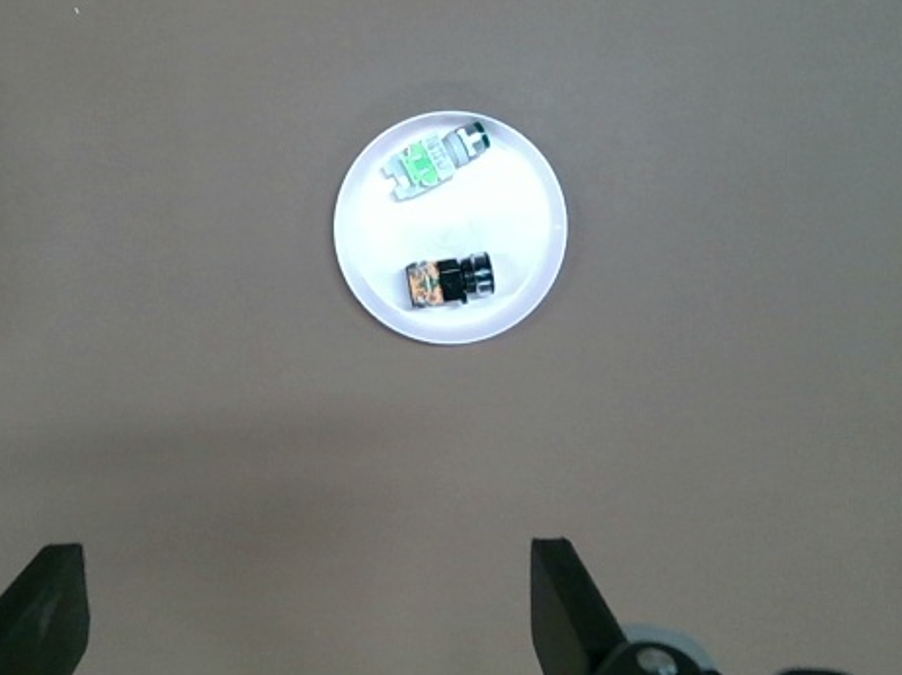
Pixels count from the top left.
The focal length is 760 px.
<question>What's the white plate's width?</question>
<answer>18.3cm</answer>
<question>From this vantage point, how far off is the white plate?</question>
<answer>61.0cm</answer>
